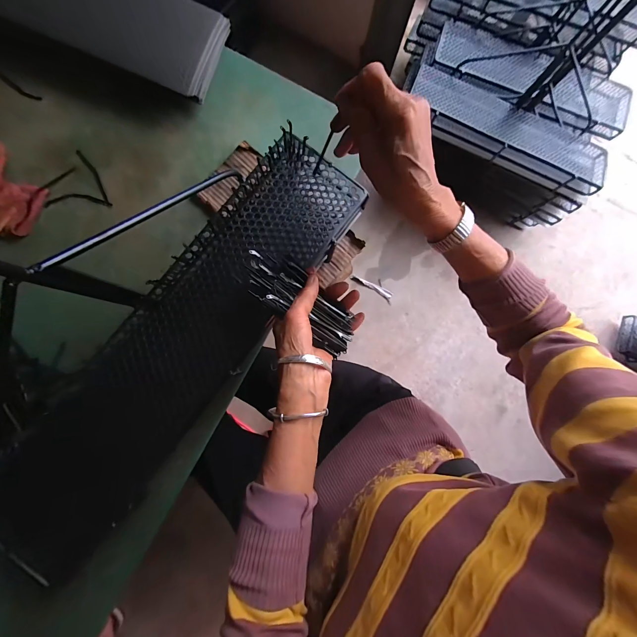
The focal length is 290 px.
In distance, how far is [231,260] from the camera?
373 mm

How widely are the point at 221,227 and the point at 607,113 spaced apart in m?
1.277

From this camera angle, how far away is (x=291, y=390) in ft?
0.913

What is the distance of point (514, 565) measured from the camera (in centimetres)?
17.6

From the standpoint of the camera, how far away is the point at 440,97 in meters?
0.831

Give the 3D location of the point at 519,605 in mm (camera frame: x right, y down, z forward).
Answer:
(110, 157, 158)

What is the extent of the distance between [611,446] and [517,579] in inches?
3.90

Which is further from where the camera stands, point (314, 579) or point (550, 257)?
point (550, 257)

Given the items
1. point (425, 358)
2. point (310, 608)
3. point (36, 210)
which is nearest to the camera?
point (310, 608)

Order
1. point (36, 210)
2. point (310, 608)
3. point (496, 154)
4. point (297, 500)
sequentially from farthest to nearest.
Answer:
point (496, 154)
point (36, 210)
point (310, 608)
point (297, 500)

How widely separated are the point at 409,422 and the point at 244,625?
276mm

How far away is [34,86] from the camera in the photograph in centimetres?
45.7

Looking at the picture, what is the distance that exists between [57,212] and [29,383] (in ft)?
0.847

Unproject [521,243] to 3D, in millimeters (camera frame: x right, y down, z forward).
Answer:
(830, -307, 1178)

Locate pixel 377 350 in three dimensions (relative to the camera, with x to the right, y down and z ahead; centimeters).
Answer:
(21.8, 11.8, 106.2)

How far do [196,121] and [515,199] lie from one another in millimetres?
1095

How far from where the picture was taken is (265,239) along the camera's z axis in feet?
1.238

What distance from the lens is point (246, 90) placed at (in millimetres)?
483

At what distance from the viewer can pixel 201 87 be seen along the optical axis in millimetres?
455

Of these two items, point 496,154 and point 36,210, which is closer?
point 36,210

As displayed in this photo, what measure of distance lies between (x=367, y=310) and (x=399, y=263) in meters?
0.215

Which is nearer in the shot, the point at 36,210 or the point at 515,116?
the point at 36,210

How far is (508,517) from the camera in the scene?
0.204 m
